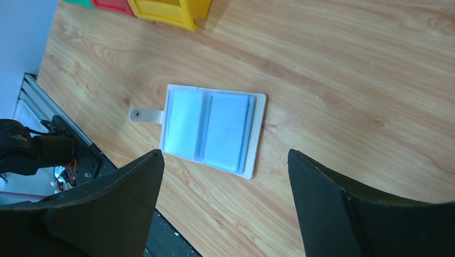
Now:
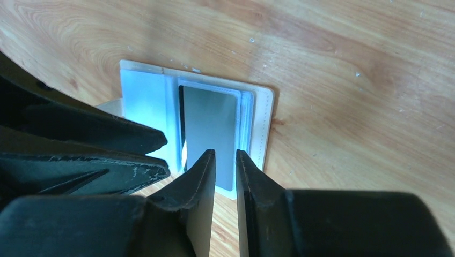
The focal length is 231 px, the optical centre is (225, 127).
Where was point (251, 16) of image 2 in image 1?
[263, 65]
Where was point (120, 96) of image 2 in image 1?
[162, 109]
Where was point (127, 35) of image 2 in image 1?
[182, 71]
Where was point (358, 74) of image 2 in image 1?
[317, 97]
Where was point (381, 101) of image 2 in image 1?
[329, 112]
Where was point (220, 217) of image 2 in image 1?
[222, 204]
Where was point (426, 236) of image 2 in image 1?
on the gripper
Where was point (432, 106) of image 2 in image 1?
[353, 114]
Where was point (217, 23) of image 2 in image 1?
[242, 68]
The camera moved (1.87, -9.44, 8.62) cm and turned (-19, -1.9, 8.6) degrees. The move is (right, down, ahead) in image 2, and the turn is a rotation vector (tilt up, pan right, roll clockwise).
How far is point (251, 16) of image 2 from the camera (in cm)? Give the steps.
Match in image 1: (263, 65)
Lens distortion: small
With the camera's turn undone = (263, 65) rotated by (19, 1.9, -8.6) degrees = (260, -36)
Disparity in y = -36 - 16 = -52 px
Pixels from centre = -36 - 127 = -163 px
Depth = (focal length * move down - pixels from centre * move ahead) / disparity = (231 * (-9.44) - (-163) * 8.62) / (-52) = (-2180.64 - (-1405.06)) / (-52) = -775.58 / (-52) = 14.9 cm
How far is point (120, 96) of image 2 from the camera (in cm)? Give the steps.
Match in image 1: (162, 109)
Lens distortion: small
With the camera's turn undone = (162, 109) rotated by (19, 1.9, -8.6) degrees = (157, 38)
Disparity in y = 38 - 96 = -58 px
Pixels from centre = 38 - 127 = -89 px
Depth = (focal length * move down - pixels from centre * move ahead) / disparity = (231 * (-9.44) - (-89) * 8.62) / (-58) = (-2180.64 - (-767.18)) / (-58) = -1413.46 / (-58) = 24.4 cm
